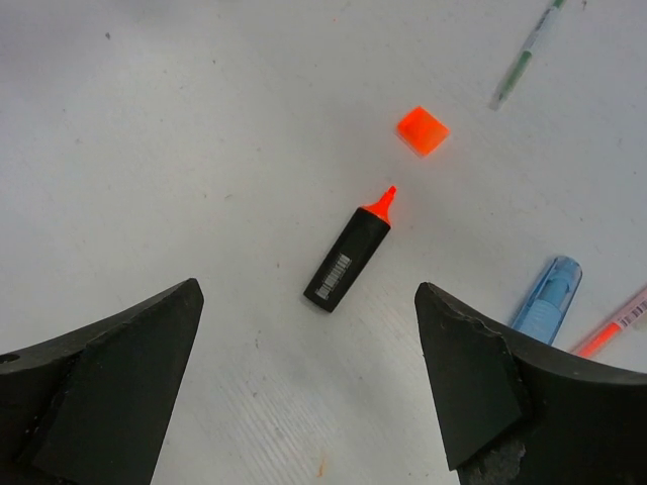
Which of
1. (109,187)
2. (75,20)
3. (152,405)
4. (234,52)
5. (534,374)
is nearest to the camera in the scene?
(534,374)

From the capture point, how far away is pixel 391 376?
26.2 cm

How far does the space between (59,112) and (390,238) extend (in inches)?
11.81

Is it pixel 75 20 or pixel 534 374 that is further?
pixel 75 20

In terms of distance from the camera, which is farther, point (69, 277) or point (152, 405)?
point (69, 277)

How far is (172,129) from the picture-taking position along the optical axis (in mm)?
322

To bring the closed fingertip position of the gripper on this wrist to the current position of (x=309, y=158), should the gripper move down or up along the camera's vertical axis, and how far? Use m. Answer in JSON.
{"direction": "up", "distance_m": 0.086}

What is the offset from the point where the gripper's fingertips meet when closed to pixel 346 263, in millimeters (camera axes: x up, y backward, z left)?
(7, -120, -22)

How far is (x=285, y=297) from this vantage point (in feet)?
0.92

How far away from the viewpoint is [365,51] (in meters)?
0.33

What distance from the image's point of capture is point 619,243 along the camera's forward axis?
27.1 cm

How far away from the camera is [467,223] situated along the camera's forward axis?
28.3 centimetres

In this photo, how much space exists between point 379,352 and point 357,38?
0.25 m

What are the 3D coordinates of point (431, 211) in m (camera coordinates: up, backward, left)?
(0.027, -0.288, -0.078)

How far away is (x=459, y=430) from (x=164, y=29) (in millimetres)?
387

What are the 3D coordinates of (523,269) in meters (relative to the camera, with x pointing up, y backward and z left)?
(-0.014, -0.272, -0.138)

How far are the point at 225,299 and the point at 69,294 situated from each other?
12.1 centimetres

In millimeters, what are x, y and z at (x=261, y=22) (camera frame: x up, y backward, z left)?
(196, -341, 54)

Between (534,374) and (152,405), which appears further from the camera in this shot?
(152,405)

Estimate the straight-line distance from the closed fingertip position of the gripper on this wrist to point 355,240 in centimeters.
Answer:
12.8

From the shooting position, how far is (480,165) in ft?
0.96

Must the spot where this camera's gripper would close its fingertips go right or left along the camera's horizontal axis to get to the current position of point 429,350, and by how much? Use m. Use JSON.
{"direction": "right", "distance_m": 0.042}

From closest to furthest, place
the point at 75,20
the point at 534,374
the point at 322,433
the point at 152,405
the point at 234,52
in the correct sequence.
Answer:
the point at 534,374, the point at 152,405, the point at 322,433, the point at 234,52, the point at 75,20

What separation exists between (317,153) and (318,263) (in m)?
0.09

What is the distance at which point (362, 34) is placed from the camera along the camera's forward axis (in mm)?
330

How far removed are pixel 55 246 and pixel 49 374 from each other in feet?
0.94

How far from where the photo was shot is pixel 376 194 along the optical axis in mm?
294
